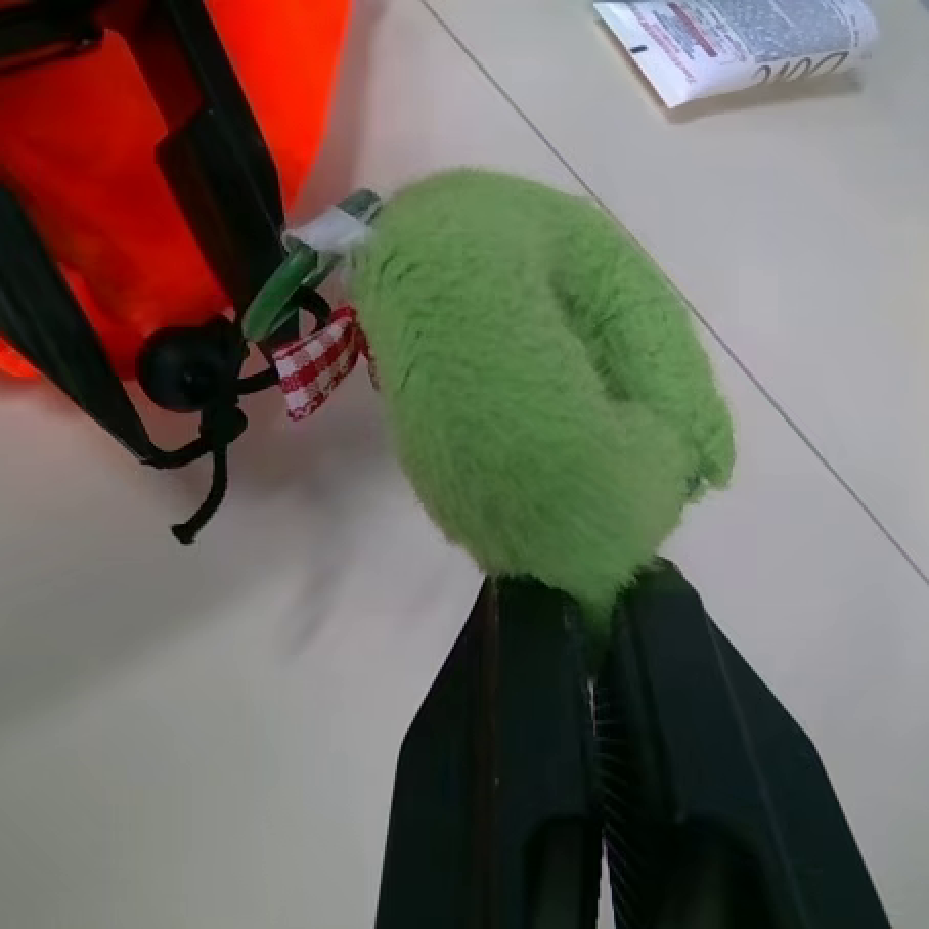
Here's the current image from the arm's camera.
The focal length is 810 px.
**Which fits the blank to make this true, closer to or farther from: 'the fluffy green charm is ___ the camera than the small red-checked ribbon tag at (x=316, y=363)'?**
closer to

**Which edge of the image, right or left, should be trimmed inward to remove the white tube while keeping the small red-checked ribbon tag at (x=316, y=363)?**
right

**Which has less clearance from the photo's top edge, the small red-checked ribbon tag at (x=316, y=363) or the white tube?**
the white tube

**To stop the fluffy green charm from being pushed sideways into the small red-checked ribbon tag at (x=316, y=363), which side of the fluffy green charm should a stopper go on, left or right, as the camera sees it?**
left

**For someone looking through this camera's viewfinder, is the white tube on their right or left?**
right

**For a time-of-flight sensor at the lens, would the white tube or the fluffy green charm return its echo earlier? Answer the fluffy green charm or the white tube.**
the fluffy green charm

